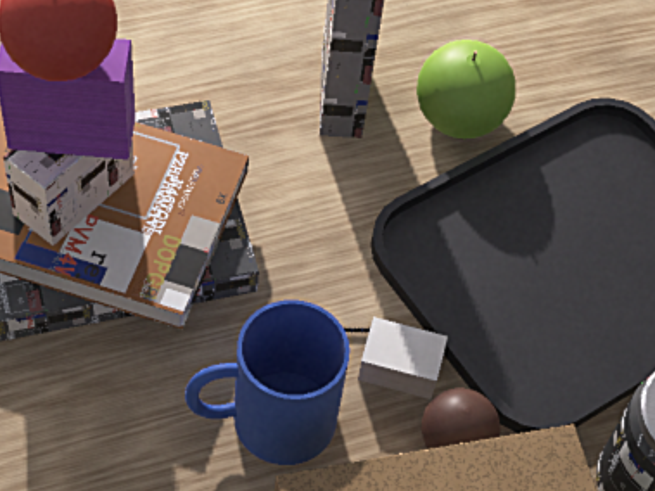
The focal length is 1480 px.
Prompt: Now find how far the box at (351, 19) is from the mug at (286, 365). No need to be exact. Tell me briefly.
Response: The Euclidean distance from the mug at (286, 365) to the box at (351, 19) measures 27cm.

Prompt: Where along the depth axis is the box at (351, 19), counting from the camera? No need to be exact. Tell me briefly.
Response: In camera coordinates, the box at (351, 19) has a depth of 112cm.

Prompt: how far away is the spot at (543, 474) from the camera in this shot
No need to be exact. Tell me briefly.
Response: From where the picture was taken, the spot at (543, 474) is about 100cm away.

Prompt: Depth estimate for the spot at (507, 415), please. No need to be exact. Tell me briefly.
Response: The distance from the camera to the spot at (507, 415) is 110cm.

